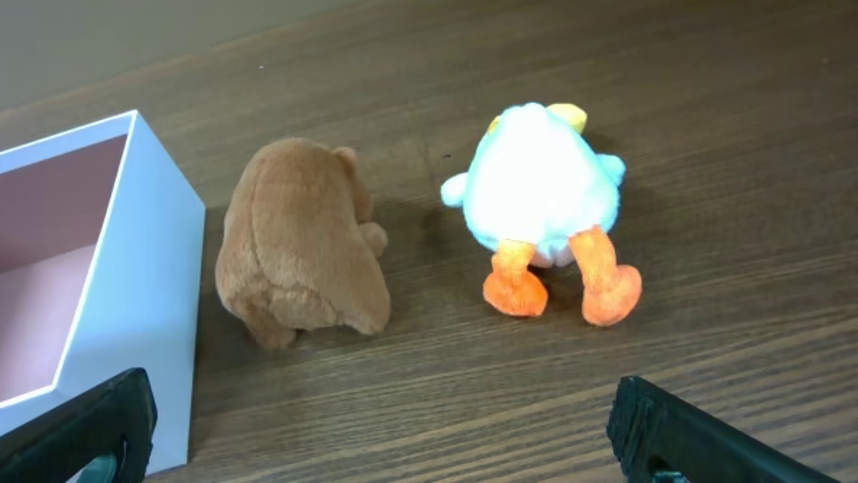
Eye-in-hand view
Is the brown plush left or right of the robot hand?
left
